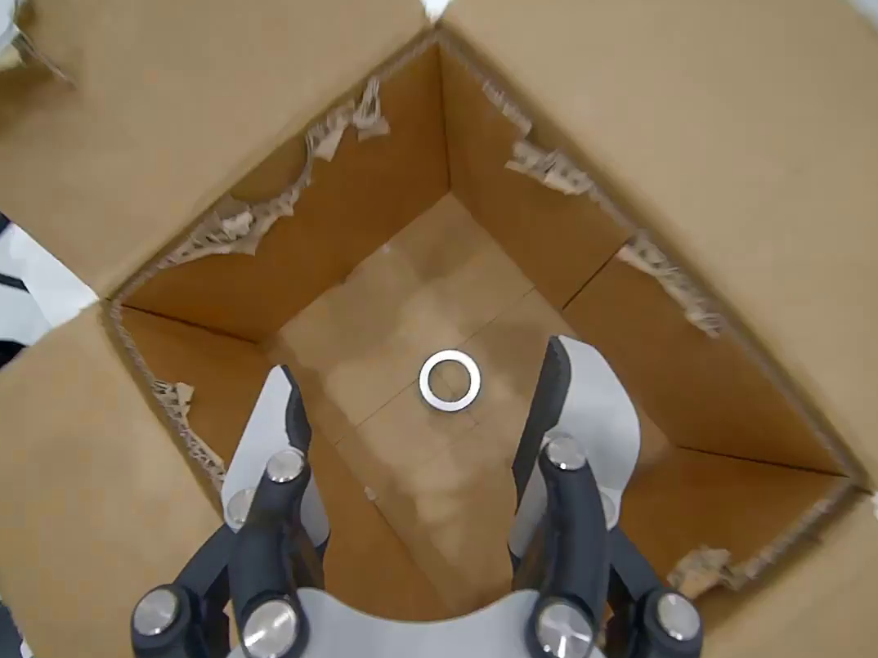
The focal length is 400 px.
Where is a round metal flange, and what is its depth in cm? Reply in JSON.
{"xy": [461, 358], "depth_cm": 33.8}
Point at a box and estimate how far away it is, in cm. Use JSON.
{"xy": [646, 142], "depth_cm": 18.0}
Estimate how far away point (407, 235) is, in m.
0.36
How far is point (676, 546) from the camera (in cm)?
21.3
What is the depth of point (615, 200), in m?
0.19
